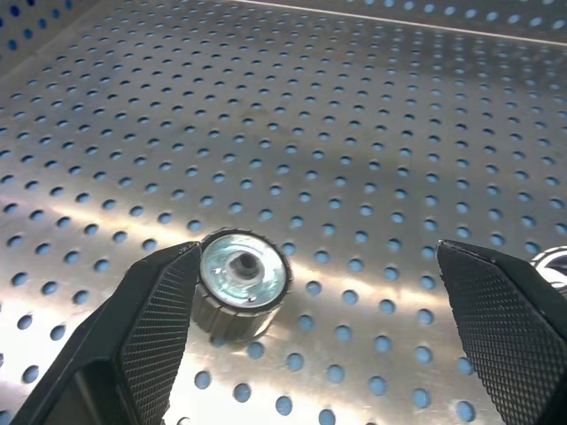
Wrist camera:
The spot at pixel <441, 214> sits 0.19 m from the camera.
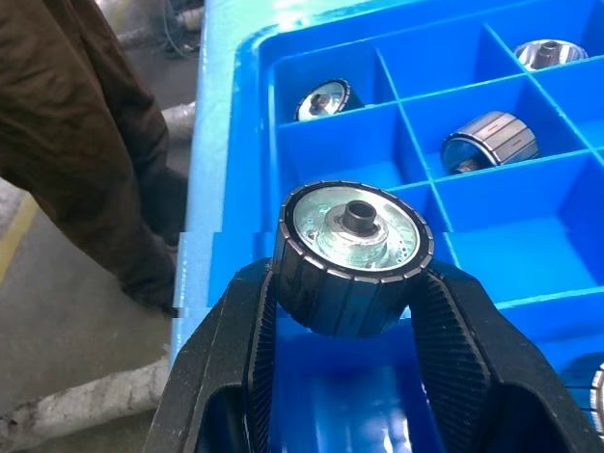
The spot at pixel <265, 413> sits 0.07 m from the camera.
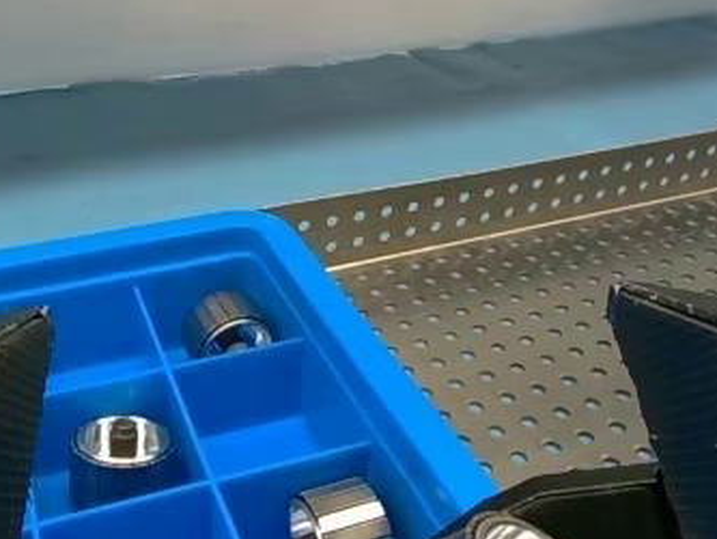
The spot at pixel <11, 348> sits 0.09 m from the camera.
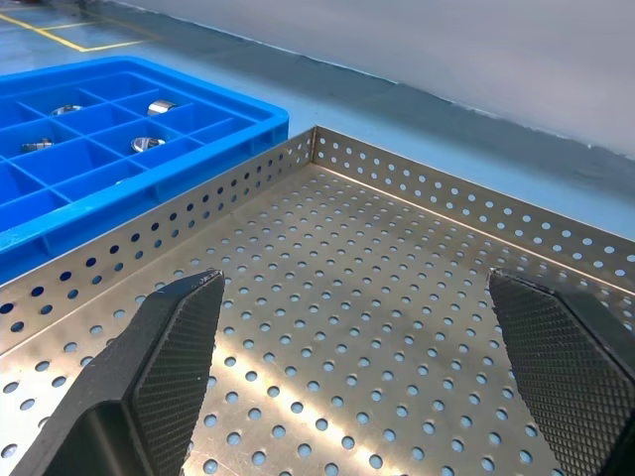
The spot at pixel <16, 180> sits 0.30 m from the camera.
